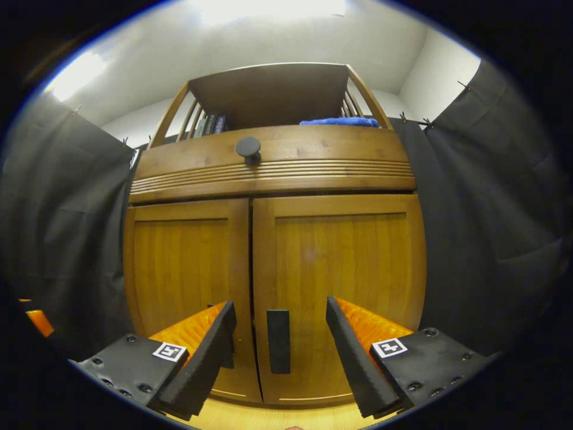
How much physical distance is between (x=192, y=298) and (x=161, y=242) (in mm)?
129

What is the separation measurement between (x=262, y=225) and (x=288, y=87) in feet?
1.932

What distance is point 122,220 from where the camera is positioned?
0.718m

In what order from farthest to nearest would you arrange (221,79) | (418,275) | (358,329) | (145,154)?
(221,79), (145,154), (418,275), (358,329)

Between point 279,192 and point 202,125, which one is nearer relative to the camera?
point 279,192

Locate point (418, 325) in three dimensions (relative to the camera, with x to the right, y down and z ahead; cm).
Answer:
(22.6, 20.6, 21.0)

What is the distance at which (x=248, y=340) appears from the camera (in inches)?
9.31

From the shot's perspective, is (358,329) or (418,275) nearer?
(358,329)

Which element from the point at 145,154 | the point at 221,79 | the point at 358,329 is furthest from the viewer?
the point at 221,79

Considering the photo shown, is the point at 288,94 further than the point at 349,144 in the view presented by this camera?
Yes

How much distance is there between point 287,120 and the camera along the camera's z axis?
69.5cm

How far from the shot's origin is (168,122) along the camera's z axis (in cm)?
44.1

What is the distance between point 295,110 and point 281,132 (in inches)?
17.14

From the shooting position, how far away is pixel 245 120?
0.701 m

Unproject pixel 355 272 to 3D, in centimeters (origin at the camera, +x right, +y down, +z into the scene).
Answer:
(10.0, 9.2, 25.1)

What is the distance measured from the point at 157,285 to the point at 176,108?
604 millimetres

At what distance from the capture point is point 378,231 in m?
0.262

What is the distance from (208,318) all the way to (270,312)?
0.156m

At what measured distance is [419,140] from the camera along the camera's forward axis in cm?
104.6

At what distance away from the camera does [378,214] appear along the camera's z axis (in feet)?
0.875

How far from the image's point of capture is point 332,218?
0.888 feet

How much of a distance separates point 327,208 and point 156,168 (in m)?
0.351

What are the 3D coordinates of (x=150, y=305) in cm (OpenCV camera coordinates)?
(-27.0, 20.4, 26.7)
